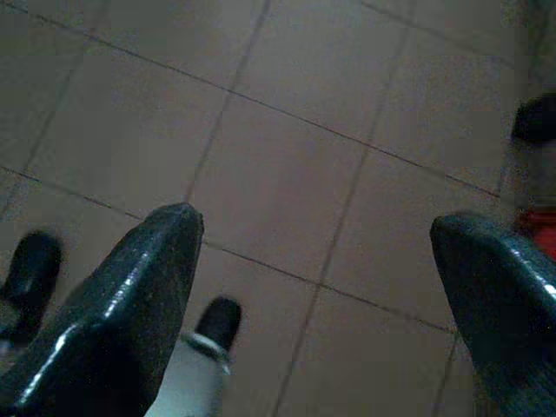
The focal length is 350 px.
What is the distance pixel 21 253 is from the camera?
607 millimetres

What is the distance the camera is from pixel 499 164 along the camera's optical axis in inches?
29.89

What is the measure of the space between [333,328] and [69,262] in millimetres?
497

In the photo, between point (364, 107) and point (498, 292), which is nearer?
point (498, 292)

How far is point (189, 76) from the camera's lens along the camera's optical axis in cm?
68.5

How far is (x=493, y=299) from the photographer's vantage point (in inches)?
2.81

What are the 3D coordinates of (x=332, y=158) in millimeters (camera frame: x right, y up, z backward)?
(113, 90, -701)

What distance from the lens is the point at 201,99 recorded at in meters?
0.683

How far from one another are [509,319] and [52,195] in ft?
2.387

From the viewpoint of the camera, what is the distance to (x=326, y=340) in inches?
26.00

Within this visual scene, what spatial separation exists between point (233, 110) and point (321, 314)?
43.0 centimetres

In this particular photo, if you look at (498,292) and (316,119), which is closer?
(498,292)

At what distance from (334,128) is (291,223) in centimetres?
21.3

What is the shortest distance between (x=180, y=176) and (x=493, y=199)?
65.3cm

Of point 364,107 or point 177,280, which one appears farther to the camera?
point 364,107

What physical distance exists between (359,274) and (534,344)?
64.0cm

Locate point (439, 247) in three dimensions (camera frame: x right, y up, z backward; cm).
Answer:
(4.4, -1.2, -9.4)

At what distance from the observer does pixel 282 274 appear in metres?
0.665

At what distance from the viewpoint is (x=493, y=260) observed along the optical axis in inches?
2.77

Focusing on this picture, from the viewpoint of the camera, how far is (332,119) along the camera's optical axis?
70.9 cm

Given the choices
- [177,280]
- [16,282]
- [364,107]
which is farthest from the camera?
[364,107]

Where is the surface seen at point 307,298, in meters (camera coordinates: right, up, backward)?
(0.060, -0.180, -0.665)

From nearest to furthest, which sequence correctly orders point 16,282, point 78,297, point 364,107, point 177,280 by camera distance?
1. point 78,297
2. point 177,280
3. point 16,282
4. point 364,107
